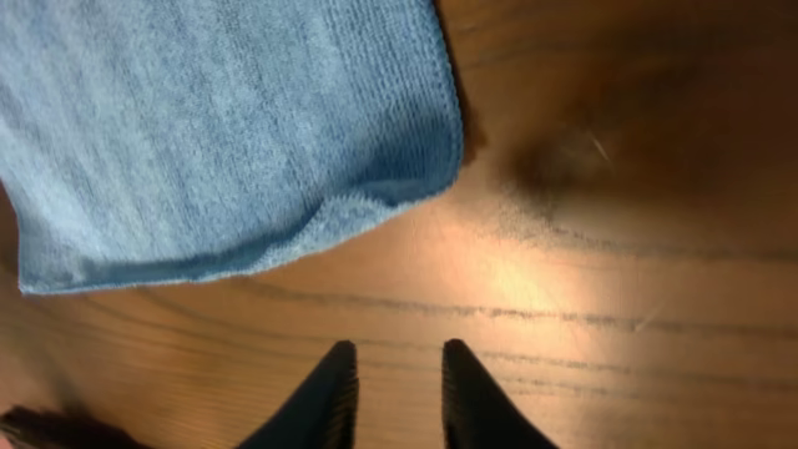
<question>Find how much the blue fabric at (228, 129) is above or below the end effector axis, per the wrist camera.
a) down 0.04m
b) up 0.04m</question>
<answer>b) up 0.04m</answer>
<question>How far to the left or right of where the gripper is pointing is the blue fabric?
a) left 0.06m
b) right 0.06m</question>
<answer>a) left 0.06m</answer>
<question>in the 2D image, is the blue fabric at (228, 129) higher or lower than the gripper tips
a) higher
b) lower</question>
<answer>a) higher</answer>
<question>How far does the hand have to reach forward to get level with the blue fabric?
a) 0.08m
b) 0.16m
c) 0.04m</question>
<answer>a) 0.08m</answer>
